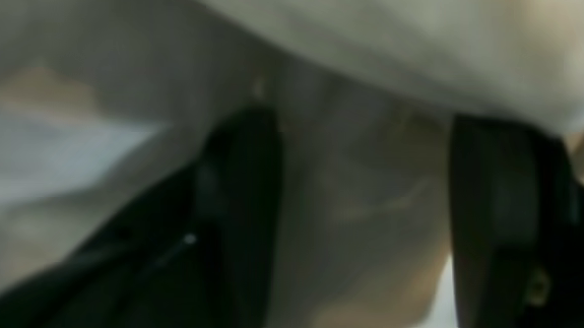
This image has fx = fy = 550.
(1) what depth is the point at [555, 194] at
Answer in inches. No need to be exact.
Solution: 3
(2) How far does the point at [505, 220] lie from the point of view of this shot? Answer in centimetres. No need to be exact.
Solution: 8
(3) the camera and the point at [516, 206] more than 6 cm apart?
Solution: Yes
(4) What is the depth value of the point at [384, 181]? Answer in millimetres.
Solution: 114
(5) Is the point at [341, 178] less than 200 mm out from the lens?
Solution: Yes
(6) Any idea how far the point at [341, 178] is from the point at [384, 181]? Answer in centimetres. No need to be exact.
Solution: 1
